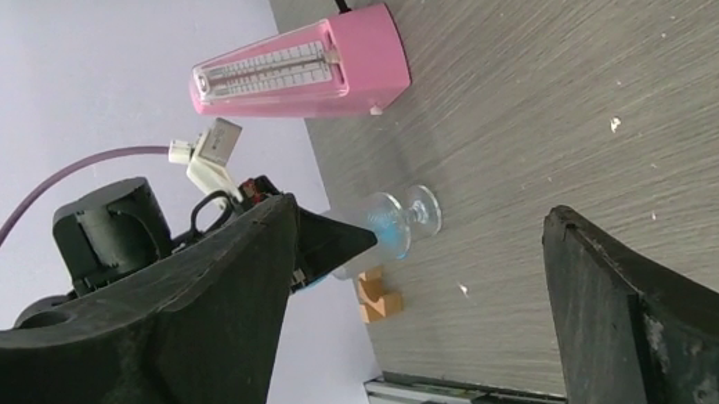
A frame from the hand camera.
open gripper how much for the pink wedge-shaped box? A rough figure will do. 85 millimeters
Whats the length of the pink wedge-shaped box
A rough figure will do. 204 millimeters
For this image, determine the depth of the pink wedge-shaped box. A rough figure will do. 585 millimeters
